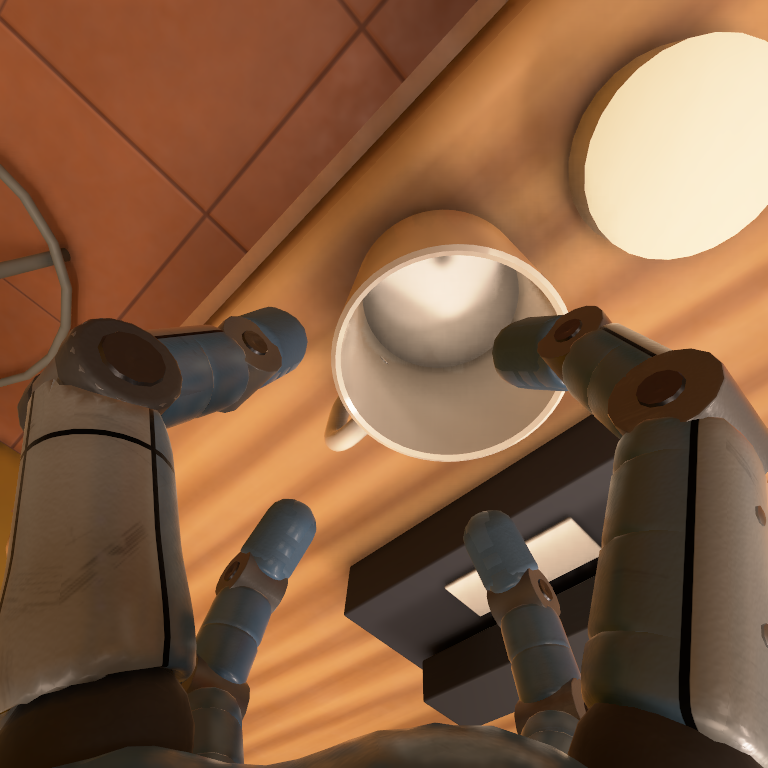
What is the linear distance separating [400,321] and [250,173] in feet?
2.646

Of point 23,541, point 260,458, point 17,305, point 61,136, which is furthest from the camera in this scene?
point 17,305

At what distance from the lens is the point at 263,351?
3.54 inches

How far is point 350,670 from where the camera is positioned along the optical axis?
46.6 centimetres

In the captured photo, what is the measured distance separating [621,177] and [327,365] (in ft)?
0.609

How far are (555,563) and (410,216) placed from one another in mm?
234

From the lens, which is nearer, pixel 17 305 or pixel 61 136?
pixel 61 136

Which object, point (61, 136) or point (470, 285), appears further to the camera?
point (61, 136)

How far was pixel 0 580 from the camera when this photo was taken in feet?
3.659

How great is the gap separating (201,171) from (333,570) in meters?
0.851

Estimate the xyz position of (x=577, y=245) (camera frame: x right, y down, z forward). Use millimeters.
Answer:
(105, -75, 260)

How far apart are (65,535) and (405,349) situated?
249 millimetres

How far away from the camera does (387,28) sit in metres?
0.817

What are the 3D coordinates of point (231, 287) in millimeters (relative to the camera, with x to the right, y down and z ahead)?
(-98, -62, 307)

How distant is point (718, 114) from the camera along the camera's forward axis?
198 millimetres

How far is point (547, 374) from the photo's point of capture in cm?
9.4

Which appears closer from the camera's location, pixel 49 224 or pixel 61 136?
pixel 61 136

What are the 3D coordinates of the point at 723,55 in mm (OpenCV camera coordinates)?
(135, -130, 190)

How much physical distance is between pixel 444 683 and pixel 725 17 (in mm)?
401

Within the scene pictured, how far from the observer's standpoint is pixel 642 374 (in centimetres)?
6.7

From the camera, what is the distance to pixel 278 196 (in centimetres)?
95.8

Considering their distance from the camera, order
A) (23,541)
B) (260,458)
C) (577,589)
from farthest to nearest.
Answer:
(260,458), (577,589), (23,541)

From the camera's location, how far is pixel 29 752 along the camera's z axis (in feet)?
0.119
